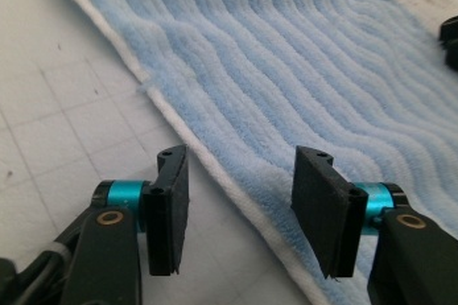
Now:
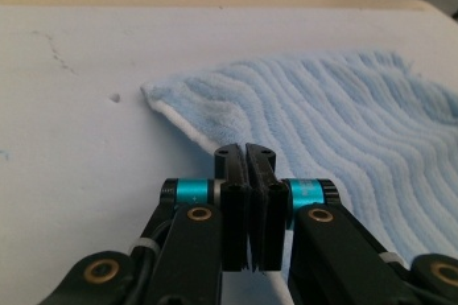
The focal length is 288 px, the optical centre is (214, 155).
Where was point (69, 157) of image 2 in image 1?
out of view
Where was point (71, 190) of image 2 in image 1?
out of view
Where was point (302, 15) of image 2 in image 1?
out of view
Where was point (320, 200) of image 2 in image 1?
on the gripper
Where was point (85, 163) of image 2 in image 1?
out of view
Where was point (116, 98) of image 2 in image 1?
out of view
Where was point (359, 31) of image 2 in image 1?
out of view
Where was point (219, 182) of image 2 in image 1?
on the gripper
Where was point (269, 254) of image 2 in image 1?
on the gripper
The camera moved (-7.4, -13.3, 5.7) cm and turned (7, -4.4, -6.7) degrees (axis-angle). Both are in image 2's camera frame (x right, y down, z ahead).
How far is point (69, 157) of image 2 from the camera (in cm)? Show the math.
Match in image 1: out of view, so can't triangulate
Depth by eye ≈ 12.8 cm
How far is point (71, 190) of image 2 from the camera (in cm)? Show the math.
Match in image 1: out of view, so can't triangulate
Depth by eye ≈ 12.0 cm
